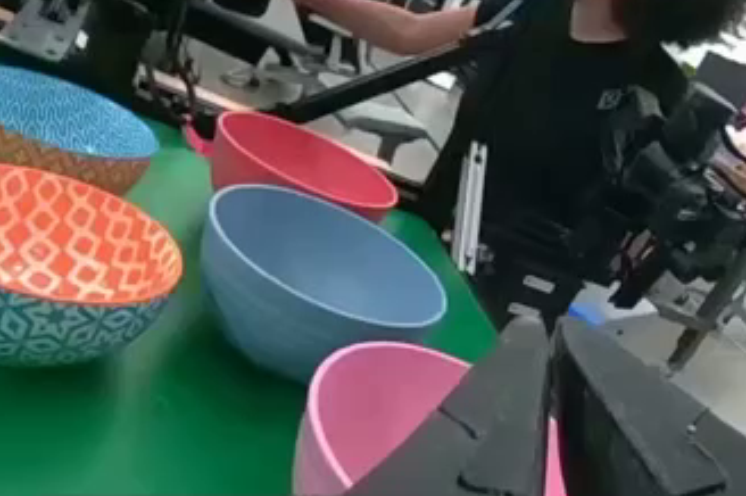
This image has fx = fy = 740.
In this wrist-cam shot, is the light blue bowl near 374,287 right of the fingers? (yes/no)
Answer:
no
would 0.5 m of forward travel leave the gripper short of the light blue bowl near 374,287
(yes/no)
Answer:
no
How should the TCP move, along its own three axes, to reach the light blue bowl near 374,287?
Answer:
left 0.087 m / down 0.162 m / forward 0.364 m
